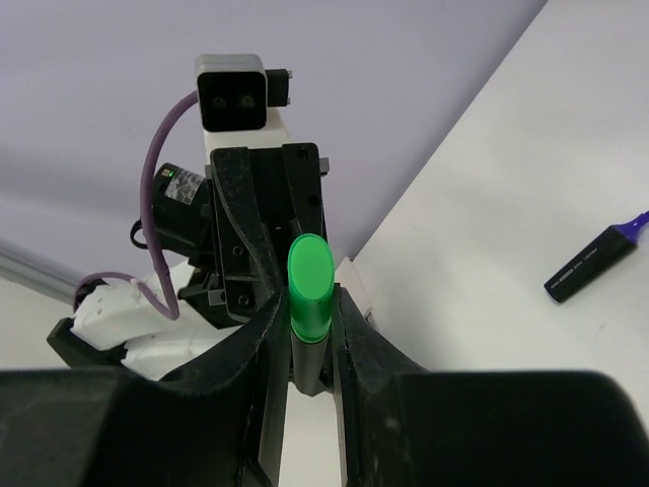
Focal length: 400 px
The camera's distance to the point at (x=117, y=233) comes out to sixty-six centimetres.
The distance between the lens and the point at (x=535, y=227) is forty centimetres.
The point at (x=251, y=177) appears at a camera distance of twenty-three centimetres.
